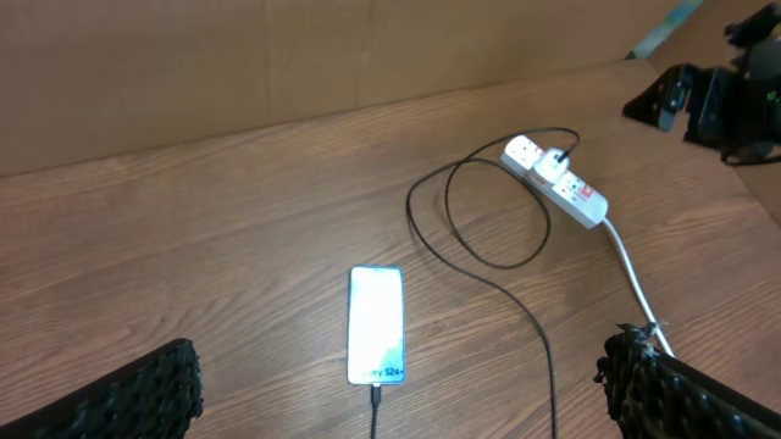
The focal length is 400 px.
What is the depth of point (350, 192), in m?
0.634
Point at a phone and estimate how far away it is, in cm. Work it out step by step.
Location: (375, 324)
Edge pixels: (376, 266), (376, 383)
Span in pixels = 383 − 266 = 117 px
Physical span ≈ 15.9 cm
Distance = focal length × physical span ÷ span in pixels = 400 × 15.9 ÷ 117 = 54.4 cm
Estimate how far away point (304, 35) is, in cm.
53.1
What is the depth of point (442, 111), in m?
0.744
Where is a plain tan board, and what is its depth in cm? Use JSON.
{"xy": [144, 73], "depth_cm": 48.6}
